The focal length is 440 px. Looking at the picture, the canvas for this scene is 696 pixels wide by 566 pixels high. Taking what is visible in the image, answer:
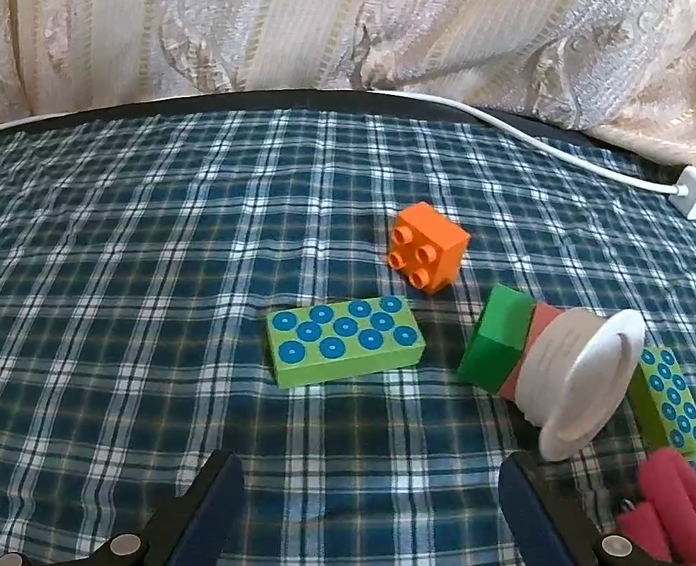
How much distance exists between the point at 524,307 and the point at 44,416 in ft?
0.692

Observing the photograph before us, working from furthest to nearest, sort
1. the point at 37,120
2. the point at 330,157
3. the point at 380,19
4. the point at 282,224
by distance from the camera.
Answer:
the point at 37,120
the point at 380,19
the point at 330,157
the point at 282,224

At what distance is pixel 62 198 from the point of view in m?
0.256

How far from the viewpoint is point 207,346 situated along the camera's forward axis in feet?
0.595

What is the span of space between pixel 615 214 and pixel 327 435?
283mm

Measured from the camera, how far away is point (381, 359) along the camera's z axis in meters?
0.173

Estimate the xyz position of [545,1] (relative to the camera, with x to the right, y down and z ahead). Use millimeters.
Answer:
(145, -222, 259)

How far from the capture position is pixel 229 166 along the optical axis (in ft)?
0.932

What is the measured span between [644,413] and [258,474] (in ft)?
0.574

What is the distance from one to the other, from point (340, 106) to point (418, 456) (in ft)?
1.015

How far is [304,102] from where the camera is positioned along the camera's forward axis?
0.366 metres

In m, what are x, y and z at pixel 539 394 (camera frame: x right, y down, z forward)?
(0.067, 0.038, 0.139)

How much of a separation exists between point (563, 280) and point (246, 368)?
18.1 cm

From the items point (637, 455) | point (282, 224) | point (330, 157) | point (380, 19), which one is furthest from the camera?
point (380, 19)

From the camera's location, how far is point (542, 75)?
1.075 feet

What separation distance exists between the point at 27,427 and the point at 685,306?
0.381 metres

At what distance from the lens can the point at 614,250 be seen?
262 millimetres

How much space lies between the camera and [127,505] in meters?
0.129

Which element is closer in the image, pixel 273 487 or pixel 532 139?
pixel 273 487

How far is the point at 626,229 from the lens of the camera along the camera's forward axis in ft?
0.933

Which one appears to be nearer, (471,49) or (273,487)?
(273,487)

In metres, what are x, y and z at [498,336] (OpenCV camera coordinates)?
(0.058, 0.020, 0.159)

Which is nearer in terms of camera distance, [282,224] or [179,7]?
[282,224]
